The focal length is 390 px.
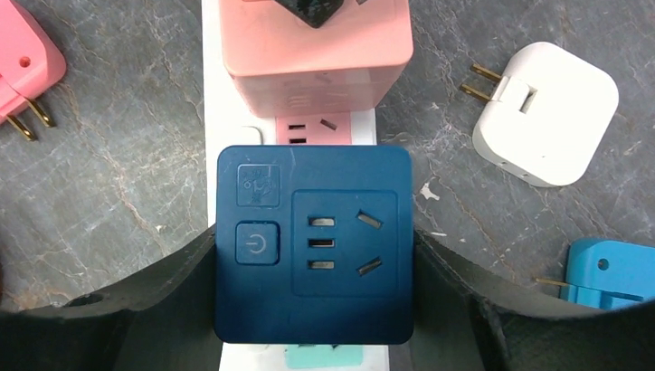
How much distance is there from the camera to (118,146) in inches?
7.99

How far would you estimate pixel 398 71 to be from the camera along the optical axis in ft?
0.416

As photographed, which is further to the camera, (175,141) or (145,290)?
(175,141)

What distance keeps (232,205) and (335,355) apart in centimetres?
9.4

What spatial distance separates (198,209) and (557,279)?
193 mm

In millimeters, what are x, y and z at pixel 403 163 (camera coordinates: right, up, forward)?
(23, 7, 117)

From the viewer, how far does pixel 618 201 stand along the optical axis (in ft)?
0.695

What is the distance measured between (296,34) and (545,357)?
10.3cm

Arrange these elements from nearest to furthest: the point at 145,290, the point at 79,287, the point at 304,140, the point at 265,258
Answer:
the point at 145,290 → the point at 265,258 → the point at 304,140 → the point at 79,287

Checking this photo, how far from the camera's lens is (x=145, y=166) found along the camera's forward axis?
0.666 feet

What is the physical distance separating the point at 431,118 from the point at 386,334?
5.14 inches

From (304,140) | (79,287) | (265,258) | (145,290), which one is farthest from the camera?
(79,287)

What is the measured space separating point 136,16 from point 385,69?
0.517 ft

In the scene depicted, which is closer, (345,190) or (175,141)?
(345,190)

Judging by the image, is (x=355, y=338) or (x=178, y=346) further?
(x=355, y=338)

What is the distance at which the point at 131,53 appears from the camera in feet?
0.674

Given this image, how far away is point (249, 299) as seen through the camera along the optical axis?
0.371ft

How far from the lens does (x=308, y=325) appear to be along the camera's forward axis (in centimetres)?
11.3

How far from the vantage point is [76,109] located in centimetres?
20.3

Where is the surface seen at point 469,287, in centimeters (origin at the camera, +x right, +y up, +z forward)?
(3.0, -2.2, 8.4)

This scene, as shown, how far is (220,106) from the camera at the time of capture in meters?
0.176

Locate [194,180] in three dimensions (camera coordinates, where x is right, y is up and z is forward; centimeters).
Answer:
(-7.0, 0.3, 20.4)

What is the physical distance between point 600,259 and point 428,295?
0.140 m
